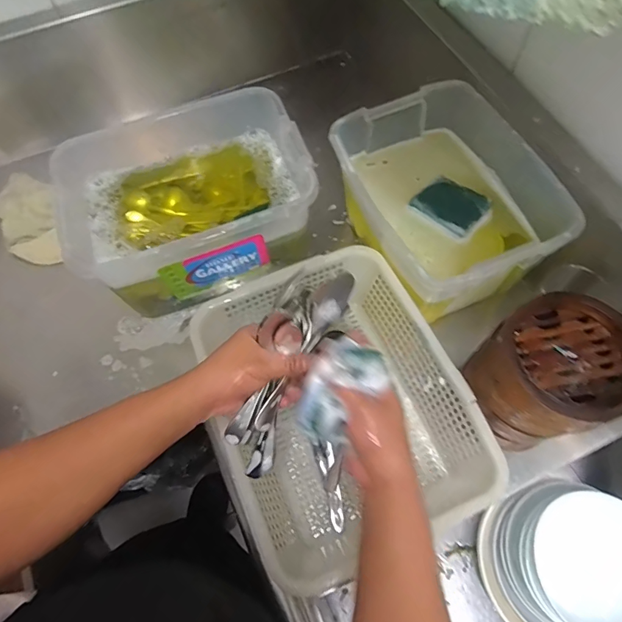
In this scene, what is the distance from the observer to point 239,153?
0.745 meters

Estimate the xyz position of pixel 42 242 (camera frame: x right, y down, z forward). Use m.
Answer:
(-0.472, -0.120, 0.771)

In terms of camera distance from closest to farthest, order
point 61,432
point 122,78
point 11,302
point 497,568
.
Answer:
point 61,432
point 497,568
point 11,302
point 122,78

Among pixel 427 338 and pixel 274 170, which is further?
pixel 274 170

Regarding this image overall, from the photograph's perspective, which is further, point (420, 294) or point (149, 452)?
point (420, 294)

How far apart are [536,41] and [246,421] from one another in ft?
2.152

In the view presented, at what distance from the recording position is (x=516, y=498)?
0.686 m

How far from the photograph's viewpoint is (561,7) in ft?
0.576

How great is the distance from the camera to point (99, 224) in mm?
664

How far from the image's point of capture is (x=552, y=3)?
0.586 feet

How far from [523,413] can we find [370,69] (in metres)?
0.834

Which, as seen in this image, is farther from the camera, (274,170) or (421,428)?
(274,170)

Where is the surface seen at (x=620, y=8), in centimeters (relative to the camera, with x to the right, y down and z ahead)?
(11.0, -10.8, 15.6)

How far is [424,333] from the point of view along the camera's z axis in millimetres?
600

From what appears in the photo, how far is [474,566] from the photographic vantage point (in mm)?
727

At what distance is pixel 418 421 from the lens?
2.072ft

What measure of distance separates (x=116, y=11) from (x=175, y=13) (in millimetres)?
103

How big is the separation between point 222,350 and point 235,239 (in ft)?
0.686

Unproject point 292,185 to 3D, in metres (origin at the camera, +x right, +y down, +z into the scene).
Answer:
(-0.029, -0.197, 0.689)

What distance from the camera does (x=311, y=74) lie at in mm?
966

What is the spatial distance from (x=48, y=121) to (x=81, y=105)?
71 mm

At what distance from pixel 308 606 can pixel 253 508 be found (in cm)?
17.7

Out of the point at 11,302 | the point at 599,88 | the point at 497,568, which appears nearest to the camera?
the point at 599,88
